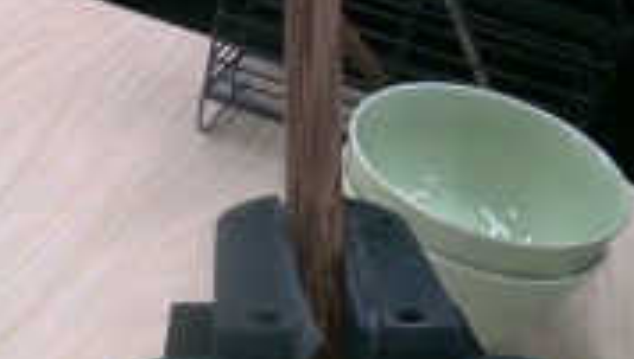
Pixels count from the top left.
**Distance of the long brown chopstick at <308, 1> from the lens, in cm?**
9.9

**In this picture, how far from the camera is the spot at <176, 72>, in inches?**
20.7

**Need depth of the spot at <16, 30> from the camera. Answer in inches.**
20.4

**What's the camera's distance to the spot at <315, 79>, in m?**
0.100

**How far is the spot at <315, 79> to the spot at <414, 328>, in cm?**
3.6

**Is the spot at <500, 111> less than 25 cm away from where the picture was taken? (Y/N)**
N

